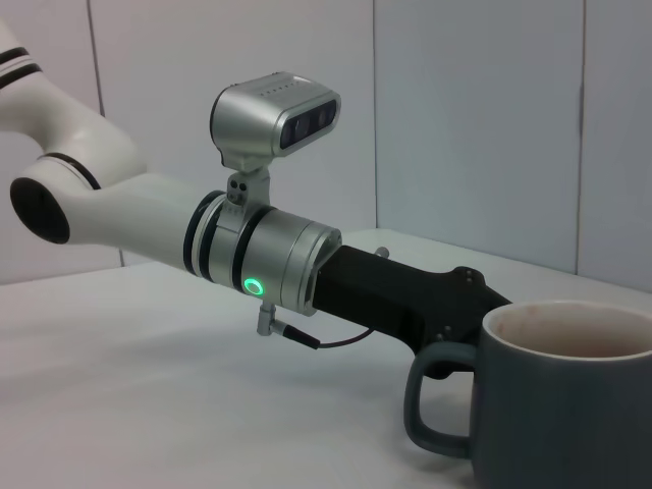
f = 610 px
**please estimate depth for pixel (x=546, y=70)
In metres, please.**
That's 0.663 metres.

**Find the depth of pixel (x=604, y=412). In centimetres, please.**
Approximately 24.2 centimetres.

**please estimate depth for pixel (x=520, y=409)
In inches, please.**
Looks like 10.2 inches.

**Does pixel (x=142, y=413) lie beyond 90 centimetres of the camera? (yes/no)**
no

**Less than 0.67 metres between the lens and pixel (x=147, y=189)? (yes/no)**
yes

